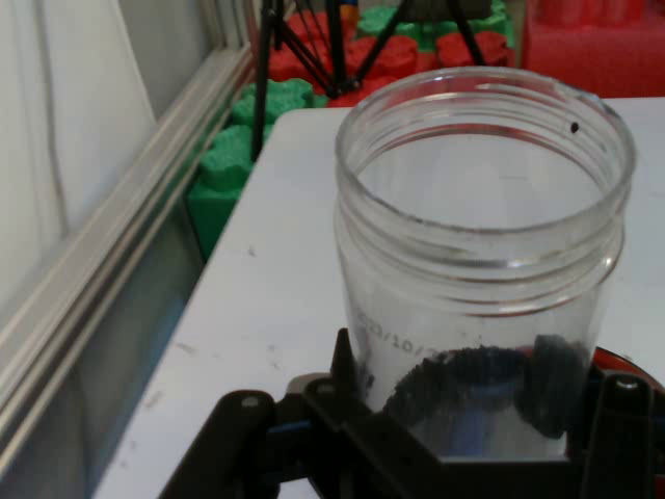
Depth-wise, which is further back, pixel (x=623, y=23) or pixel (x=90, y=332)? Pixel (x=623, y=23), by depth.
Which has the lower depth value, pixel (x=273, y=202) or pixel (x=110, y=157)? The nearer one is pixel (x=273, y=202).
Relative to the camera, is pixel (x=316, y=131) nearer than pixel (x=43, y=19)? no
